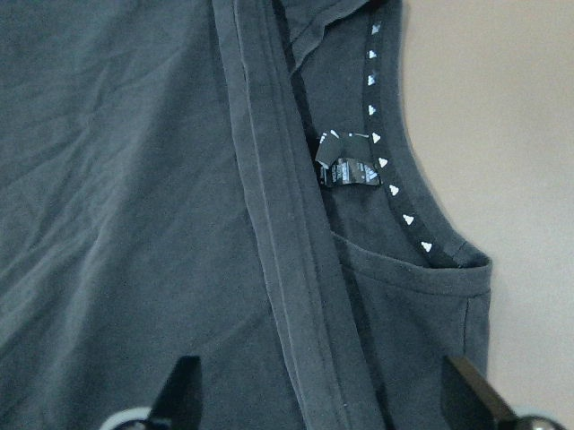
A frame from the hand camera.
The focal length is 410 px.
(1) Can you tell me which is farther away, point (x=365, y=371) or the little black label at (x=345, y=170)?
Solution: Looks like the little black label at (x=345, y=170).
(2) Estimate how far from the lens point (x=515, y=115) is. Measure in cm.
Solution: Looks like 29.0 cm.
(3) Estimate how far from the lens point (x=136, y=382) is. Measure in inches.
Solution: That's 10.1 in.
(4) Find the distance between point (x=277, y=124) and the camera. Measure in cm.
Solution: It's about 28.5 cm away.
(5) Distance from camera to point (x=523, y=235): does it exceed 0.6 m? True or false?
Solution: false
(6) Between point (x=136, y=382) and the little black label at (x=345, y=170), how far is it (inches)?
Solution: About 7.6 in.
